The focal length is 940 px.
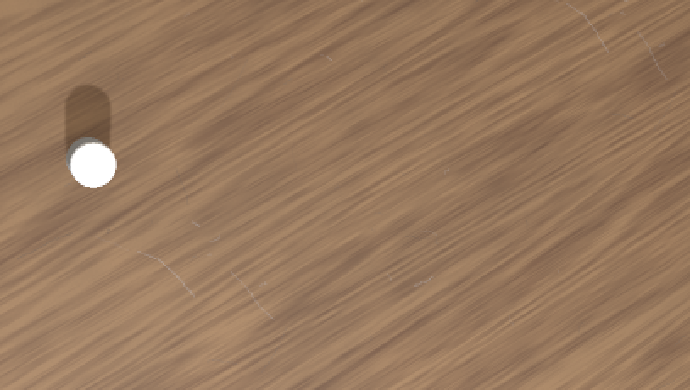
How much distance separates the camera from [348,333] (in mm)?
423

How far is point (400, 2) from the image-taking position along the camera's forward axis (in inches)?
16.08

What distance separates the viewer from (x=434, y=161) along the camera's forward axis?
42.5cm

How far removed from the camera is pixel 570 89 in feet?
1.46

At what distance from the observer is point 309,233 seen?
40.9cm

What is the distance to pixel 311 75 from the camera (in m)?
0.40

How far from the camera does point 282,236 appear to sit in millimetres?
405

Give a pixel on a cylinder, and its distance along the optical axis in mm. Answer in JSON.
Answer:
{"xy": [90, 161], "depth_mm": 352}
